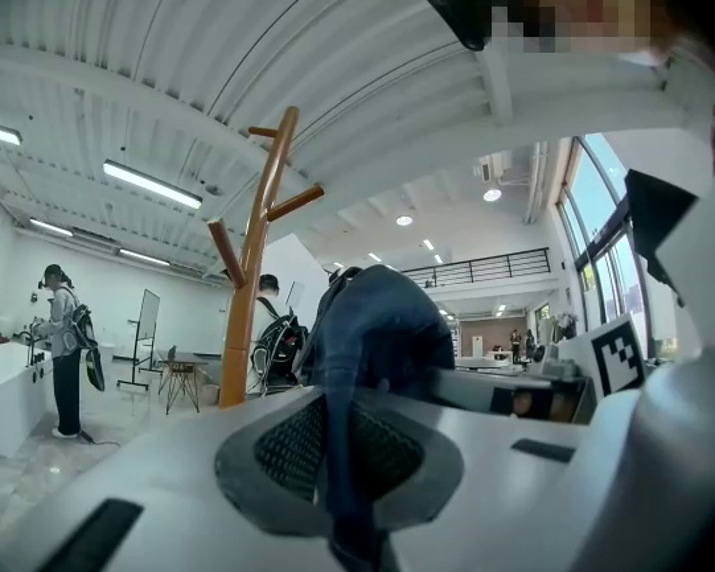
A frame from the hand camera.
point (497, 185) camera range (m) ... 5.6
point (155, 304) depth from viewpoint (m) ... 3.1
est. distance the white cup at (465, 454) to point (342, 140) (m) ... Can't see any white cup
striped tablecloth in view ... No
